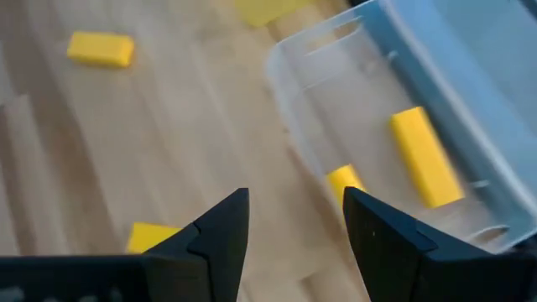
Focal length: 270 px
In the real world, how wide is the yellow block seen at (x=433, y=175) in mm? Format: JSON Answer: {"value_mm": 34}
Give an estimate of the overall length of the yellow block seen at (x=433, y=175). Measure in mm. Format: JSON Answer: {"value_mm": 89}
